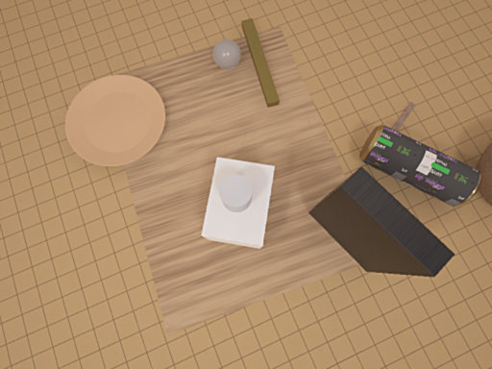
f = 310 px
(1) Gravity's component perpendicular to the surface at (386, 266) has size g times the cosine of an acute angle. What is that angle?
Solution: about 90 deg
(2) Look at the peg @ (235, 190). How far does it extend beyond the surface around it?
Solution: about 4 cm
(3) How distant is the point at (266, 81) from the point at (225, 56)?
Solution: about 7 cm
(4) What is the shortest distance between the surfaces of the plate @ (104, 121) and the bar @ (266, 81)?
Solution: about 14 cm
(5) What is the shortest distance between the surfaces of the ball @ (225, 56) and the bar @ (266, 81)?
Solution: about 2 cm
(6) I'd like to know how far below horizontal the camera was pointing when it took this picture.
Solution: about 76 deg
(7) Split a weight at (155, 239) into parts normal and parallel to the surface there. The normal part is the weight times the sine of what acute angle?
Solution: about 90 deg
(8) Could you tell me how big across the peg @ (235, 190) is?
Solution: about 3 cm
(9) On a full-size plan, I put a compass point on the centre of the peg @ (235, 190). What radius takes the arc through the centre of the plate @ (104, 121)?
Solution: about 21 cm
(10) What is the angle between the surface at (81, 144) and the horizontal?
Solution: about 20 deg
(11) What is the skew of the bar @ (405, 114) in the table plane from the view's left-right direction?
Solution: about 52 deg
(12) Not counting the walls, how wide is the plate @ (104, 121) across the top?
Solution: about 14 cm
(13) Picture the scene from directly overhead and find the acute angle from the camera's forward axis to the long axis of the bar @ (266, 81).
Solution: about 15 deg
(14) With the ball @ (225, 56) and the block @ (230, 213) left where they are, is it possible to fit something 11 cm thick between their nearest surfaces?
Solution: yes
